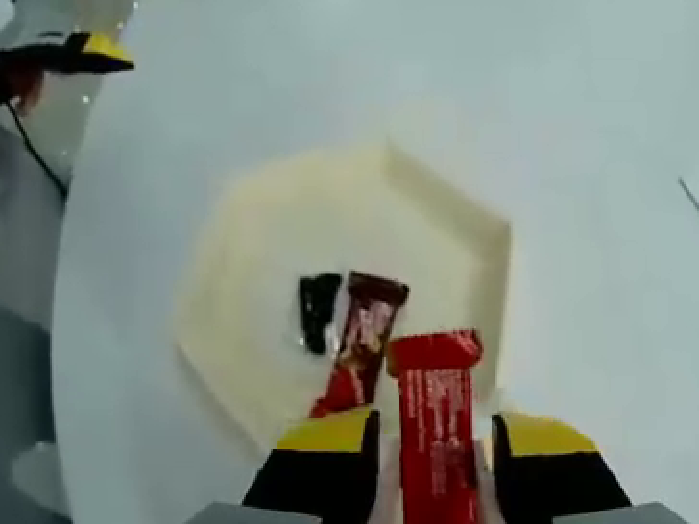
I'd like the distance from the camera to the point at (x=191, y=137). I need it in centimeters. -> 35.7
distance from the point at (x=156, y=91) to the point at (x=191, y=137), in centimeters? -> 11.5
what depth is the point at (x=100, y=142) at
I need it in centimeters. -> 37.8
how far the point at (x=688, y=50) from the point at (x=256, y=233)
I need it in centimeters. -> 60.6
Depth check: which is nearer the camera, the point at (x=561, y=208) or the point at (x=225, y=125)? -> point at (x=561, y=208)
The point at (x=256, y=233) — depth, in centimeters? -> 28.5
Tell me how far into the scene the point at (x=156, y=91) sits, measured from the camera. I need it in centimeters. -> 40.3
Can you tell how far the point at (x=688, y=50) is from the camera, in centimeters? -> 36.7
